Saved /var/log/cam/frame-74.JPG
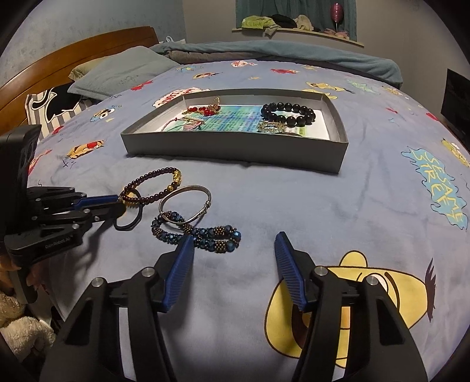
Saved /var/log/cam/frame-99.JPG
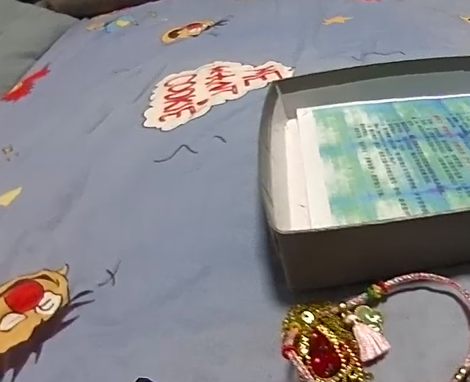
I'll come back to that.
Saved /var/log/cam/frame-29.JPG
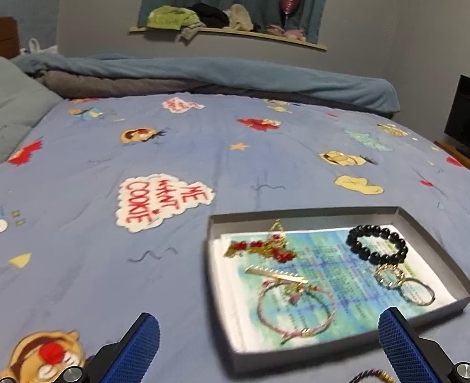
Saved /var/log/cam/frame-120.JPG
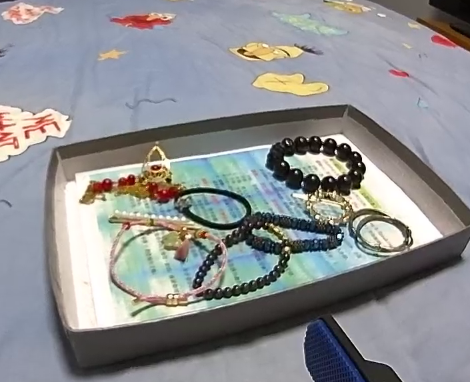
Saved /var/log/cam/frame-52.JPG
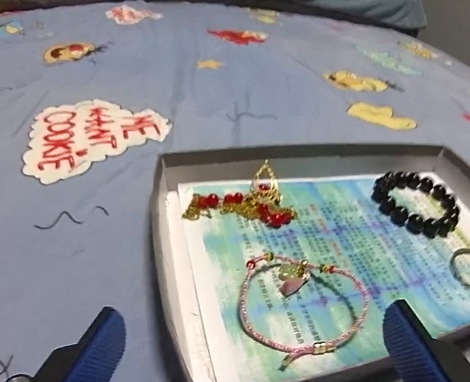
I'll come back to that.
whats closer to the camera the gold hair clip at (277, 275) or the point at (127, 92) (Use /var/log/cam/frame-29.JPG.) The gold hair clip at (277, 275) is the nearer one.
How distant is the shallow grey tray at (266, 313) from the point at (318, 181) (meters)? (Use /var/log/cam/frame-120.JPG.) The distance is about 0.150 m.
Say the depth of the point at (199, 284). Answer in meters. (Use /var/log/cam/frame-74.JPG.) 0.110 m, roughly.
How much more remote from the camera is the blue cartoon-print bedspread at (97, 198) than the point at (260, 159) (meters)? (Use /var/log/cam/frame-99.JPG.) 0.076 m farther.
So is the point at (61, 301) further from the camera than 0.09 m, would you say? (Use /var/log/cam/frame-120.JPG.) Yes
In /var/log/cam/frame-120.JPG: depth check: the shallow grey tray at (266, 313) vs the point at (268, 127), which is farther The point at (268, 127), it's more distant.
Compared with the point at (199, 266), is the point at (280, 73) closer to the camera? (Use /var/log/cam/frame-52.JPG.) No
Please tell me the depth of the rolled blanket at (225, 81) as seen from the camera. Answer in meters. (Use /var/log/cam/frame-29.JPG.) Depth: 1.122 m.
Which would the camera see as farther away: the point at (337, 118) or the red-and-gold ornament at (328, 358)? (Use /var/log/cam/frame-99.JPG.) It's the point at (337, 118).
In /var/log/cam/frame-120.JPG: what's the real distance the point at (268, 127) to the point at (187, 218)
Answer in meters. Just about 0.135 m.
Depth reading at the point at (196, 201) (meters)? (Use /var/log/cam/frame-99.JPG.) Depth: 0.264 m.
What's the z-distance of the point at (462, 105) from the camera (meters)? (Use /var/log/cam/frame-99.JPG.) Roughly 0.291 m.
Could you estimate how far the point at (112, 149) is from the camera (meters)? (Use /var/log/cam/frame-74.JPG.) It's about 0.272 m away.
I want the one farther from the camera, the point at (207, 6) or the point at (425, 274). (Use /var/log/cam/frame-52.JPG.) The point at (207, 6) is farther.
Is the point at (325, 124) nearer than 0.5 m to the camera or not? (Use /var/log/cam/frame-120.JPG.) Yes
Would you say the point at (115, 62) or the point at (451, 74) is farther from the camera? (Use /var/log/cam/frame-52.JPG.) The point at (451, 74).
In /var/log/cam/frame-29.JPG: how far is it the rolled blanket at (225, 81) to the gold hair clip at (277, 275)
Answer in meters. They're about 1.002 m apart.
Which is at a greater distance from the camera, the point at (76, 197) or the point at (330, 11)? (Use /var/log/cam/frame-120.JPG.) That's the point at (330, 11).
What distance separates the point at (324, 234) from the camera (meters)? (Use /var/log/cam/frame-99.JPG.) Maybe 0.162 m.
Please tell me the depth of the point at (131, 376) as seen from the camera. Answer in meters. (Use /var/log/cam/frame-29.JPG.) Maybe 0.076 m.
